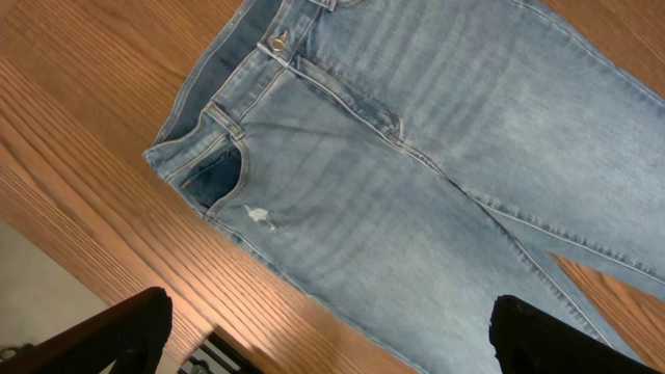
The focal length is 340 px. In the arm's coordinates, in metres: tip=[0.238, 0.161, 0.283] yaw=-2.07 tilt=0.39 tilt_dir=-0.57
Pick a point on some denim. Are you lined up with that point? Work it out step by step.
Denim: at (423, 150)
Where the gripper would land: (325, 199)
Error right in the image ~ 0.112 m
Error up in the image ~ 0.058 m
Image right, in the arm's axes = (cos(yaw), sin(yaw)) = (cos(-2.07), sin(-2.07)) = (-0.479, -0.878)
Image up, in the arm's axes = (-sin(yaw), cos(yaw)) = (0.878, -0.479)
Move = error right * image right + error up * image up = 0.112 * (-0.479, -0.878) + 0.058 * (0.878, -0.479) = (-0.003, -0.126) m
New position = tip + move = (0.238, 0.161) + (-0.003, -0.126) = (0.235, 0.035) m
Distance to move = sqrt((-0.003)**2 + (-0.126)**2) = 0.126 m
Lined up (within 0.02 m)? 0.126 >= 0.02, so no
